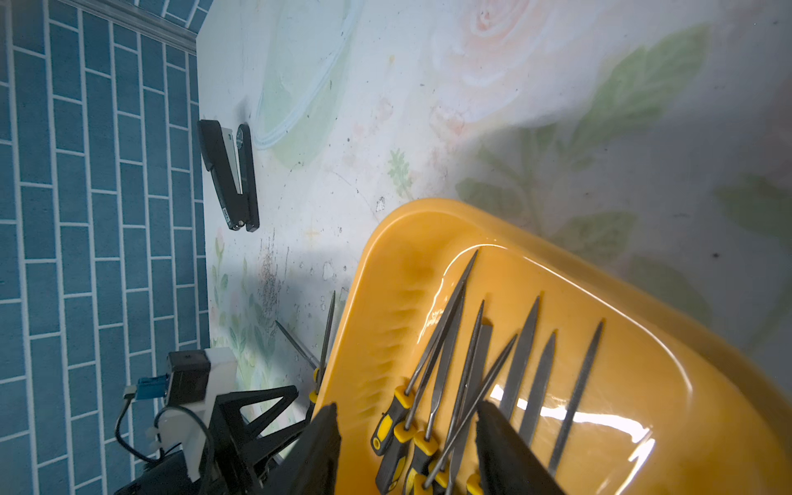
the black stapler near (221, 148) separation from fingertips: 43.7 cm
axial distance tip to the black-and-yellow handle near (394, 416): 7.5 cm
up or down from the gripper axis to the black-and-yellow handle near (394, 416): down
